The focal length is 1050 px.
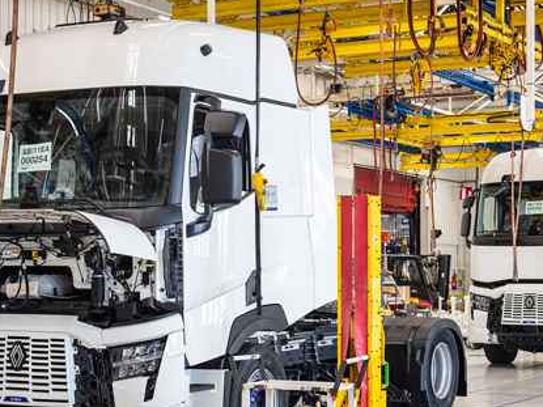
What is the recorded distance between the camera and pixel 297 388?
18.6 ft

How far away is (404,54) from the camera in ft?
53.6

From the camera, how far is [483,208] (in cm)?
1500

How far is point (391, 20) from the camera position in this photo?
519 inches

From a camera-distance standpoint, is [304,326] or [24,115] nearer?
[24,115]

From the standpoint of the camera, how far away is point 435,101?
28.1 m

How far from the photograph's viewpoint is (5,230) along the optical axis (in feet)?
21.9

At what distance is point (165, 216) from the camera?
639 centimetres

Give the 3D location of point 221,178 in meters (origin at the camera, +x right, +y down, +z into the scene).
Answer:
(-0.30, -0.15, 6.43)

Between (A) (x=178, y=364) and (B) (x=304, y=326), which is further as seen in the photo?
(B) (x=304, y=326)

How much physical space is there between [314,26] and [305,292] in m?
7.40

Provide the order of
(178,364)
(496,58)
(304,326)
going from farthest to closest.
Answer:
(496,58) > (304,326) > (178,364)

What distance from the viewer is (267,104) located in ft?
24.5

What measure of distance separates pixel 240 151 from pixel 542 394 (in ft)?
21.8

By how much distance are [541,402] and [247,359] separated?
5758 mm

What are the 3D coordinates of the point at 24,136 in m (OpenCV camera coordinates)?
(-1.62, -0.44, 6.93)

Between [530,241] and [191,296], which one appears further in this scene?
[530,241]

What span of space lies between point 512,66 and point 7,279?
8.33 m

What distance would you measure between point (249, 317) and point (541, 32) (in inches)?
351

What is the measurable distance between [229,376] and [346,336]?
39.8 inches

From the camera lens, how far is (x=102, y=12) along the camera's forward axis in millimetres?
8137

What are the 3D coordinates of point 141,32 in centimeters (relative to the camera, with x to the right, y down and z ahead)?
(-85, -113, 697)

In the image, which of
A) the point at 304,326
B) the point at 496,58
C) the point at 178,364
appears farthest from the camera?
the point at 496,58
